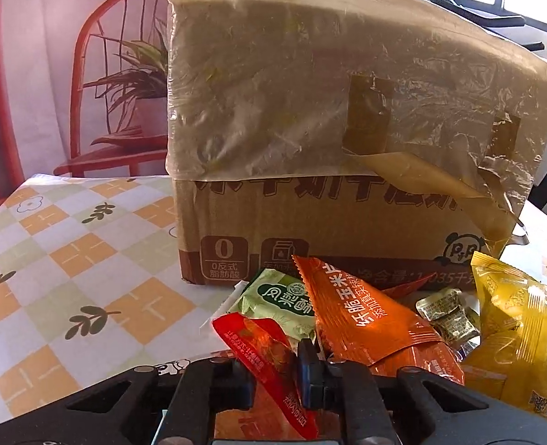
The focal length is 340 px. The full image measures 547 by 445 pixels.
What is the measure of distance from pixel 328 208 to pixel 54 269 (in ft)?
0.841

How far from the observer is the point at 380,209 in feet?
0.793

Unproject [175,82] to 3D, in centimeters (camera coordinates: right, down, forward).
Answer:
(-5.9, -8.7, 19.1)

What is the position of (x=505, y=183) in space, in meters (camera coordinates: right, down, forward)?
(0.187, -0.037, 0.230)

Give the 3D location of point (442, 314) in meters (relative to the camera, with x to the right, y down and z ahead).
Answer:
(0.140, 0.073, 0.251)

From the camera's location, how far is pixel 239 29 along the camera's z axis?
0.173m

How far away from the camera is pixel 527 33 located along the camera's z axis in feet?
3.078

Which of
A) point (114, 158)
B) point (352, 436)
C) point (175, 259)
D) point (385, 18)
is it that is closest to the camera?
point (352, 436)

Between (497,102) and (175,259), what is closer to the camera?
(497,102)

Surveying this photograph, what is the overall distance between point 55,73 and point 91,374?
541mm

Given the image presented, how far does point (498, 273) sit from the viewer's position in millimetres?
212

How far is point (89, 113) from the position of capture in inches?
22.21

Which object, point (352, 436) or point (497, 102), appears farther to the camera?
point (497, 102)

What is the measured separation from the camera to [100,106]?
0.571m

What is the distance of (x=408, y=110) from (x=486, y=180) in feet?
0.292

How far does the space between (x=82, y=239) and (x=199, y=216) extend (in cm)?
17.4

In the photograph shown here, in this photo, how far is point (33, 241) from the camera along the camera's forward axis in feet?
1.029

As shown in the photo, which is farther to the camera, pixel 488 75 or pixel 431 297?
pixel 431 297

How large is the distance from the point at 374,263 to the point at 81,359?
0.238 m

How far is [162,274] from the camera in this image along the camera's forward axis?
0.287 metres

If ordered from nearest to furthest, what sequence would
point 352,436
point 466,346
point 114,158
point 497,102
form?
point 352,436 < point 497,102 < point 466,346 < point 114,158

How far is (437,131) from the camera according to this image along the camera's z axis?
0.682 feet

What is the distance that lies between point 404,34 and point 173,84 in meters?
0.142
